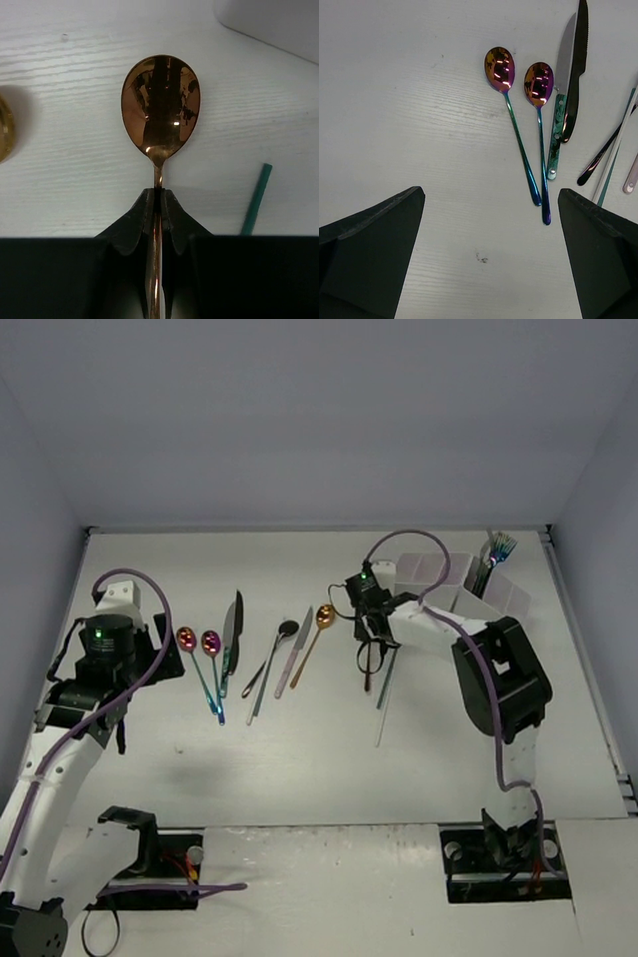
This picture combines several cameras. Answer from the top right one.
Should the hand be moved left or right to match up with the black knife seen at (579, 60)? Pretty sure it's right.
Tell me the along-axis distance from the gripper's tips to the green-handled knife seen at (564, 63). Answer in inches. About 9.6 in.
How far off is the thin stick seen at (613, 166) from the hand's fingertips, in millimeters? The gap is 253 mm.
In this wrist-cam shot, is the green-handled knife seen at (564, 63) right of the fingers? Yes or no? yes
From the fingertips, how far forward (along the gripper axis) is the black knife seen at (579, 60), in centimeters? About 24.9 cm.
